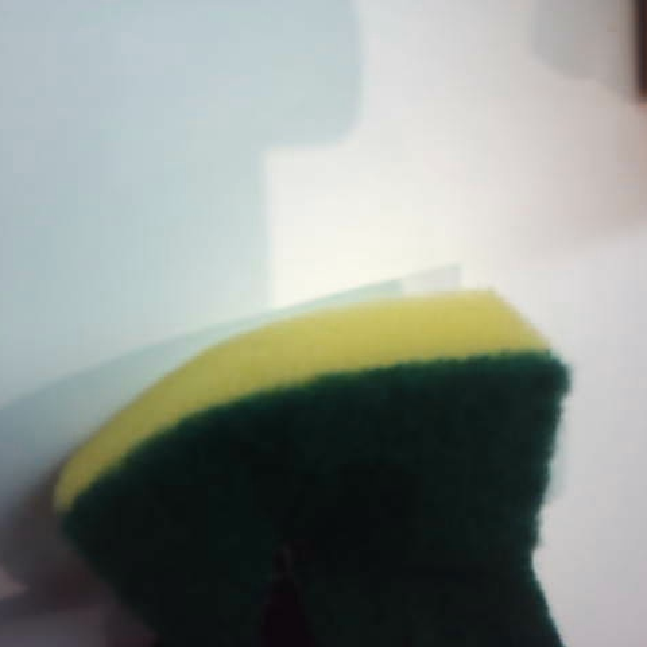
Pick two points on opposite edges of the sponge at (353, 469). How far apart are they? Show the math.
Actual size ≈ 7.2 cm
Endpoints: (64, 469), (547, 469)
Size in pixels = 547 - 64 = 483 px
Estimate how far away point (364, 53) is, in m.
0.097
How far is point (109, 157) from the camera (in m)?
0.084
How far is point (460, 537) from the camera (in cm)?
8.9
